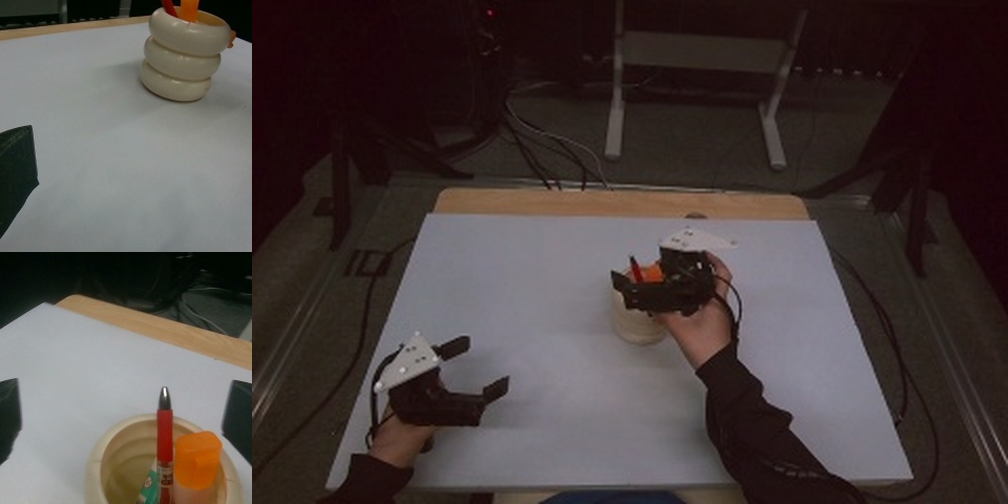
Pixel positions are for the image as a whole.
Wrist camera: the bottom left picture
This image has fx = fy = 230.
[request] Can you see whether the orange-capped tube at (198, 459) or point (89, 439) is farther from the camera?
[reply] point (89, 439)
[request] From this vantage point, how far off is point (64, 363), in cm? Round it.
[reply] 37
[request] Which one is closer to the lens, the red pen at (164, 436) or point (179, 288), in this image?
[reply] red pen at (164, 436)
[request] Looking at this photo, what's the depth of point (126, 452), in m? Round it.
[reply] 0.19
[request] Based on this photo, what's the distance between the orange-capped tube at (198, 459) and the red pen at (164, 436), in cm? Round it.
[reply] 3
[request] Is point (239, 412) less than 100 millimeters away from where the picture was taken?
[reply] Yes.
